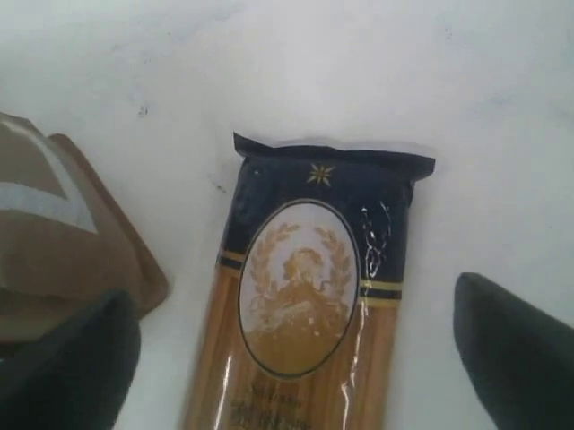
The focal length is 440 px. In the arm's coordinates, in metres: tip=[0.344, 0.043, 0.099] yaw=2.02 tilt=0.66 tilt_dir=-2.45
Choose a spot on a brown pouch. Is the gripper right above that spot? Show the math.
Brown pouch: at (70, 246)
Where the gripper would land: (315, 321)
Gap right in the image ~ -0.090 m
Gap up in the image ~ 0.026 m
Image right, in the arm's axes = (cos(yaw), sin(yaw)) = (cos(2.02), sin(2.02)) = (-0.434, 0.901)
Image up, in the arm's axes = (-sin(yaw), cos(yaw)) = (-0.901, -0.434)
Move = gap right * image right + gap up * image up = -0.090 * (-0.434, 0.901) + 0.026 * (-0.901, -0.434) = (0.016, -0.092) m
Target = tip + move = (0.344, 0.043) + (0.016, -0.092) = (0.360, -0.049) m
Distance to move = sqrt(0.016**2 + (-0.092)**2) = 0.093 m
Lined up (within 0.02 m)? 0.093 >= 0.02, so no
